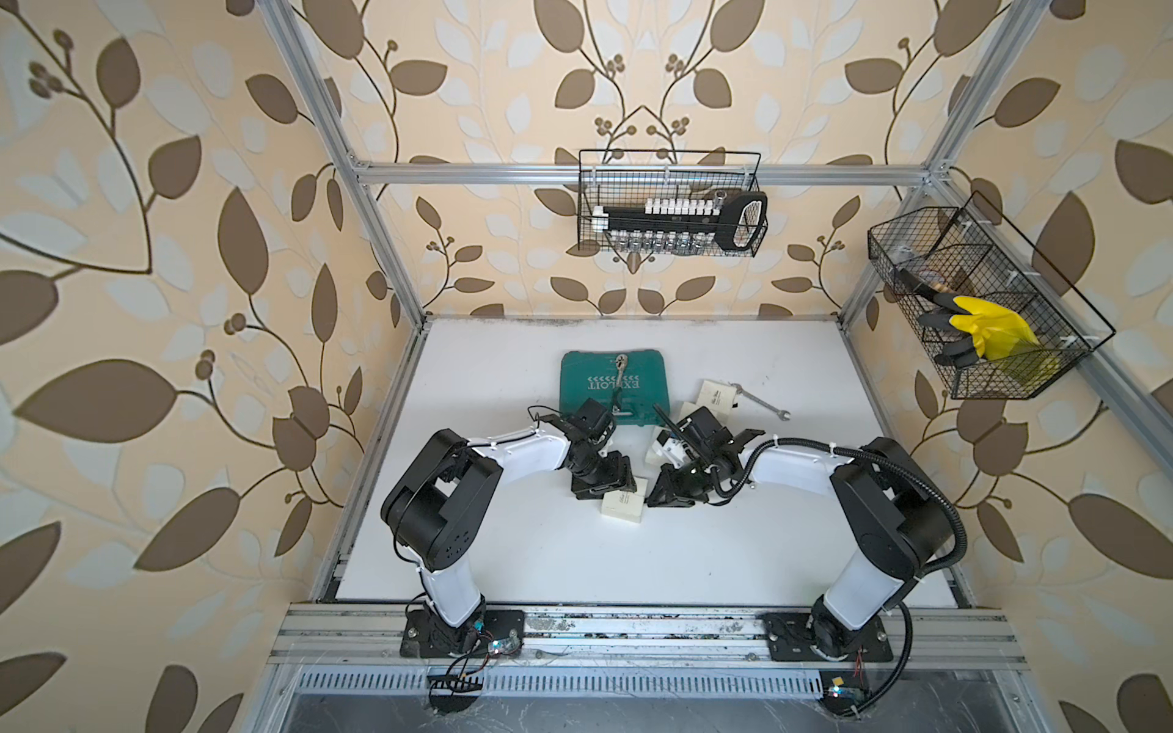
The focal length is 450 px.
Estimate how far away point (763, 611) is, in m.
0.78
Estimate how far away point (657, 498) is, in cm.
88.1
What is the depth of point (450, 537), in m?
0.47
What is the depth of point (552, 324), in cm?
121.8
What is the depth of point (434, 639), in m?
0.69
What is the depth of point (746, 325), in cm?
122.6
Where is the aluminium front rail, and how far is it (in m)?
(306, 638), 0.759 m
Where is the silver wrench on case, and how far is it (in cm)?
(621, 361), 104.8 cm
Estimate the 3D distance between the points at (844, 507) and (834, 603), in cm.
23.5
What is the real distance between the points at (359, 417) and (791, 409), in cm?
96.7
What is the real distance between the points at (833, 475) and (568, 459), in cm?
36.4
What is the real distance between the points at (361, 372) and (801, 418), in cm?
100.1
